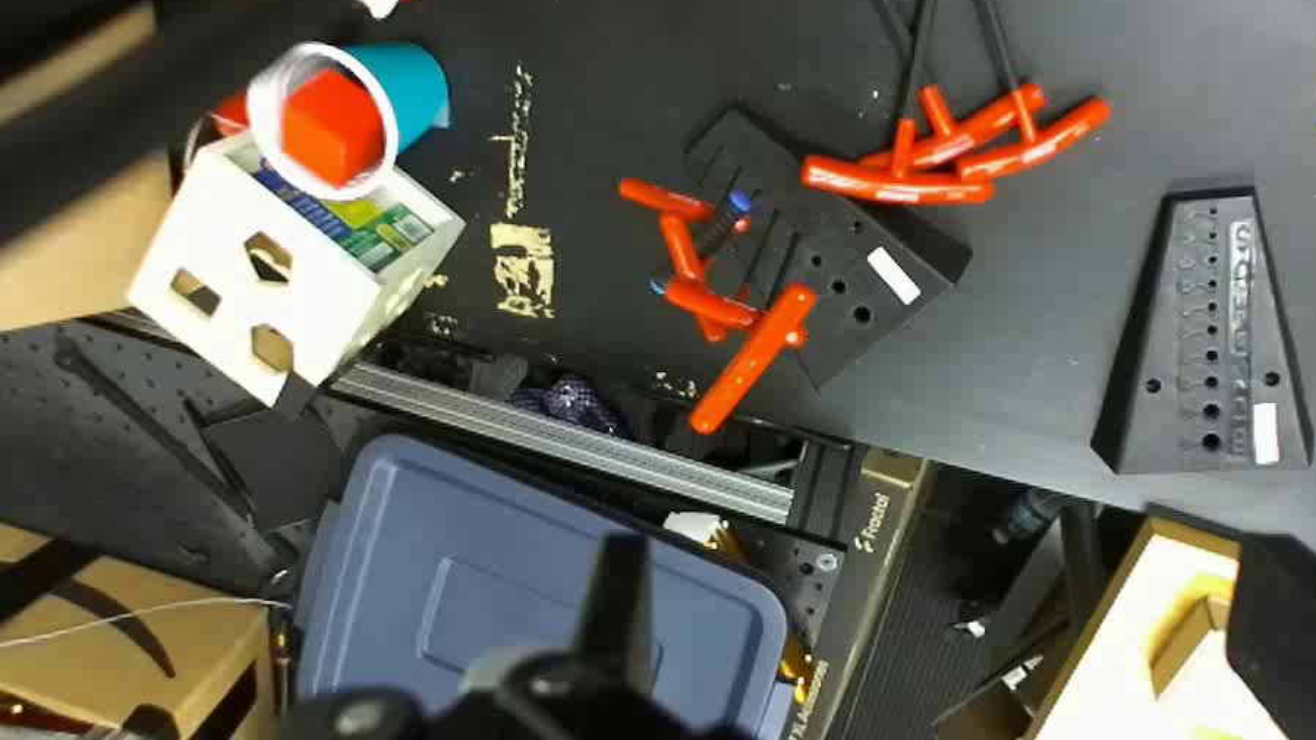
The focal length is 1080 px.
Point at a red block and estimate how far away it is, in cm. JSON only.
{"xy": [330, 125], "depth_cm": 67.5}
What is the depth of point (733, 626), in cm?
80.5
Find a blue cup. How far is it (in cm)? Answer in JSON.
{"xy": [411, 87], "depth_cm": 72.6}
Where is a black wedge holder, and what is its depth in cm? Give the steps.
Pixel: (1203, 337)
Endpoints: (1192, 191), (1202, 472)
Apparent size = √((1202 - 1192)² + (472 - 191)²) = 281 px
Real size ≈ 19.8 cm
Distance = focal length × real size / apparent size = 1080 × 19.8 / 281 = 76.1 cm
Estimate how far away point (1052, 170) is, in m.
0.732
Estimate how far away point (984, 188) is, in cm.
73.0
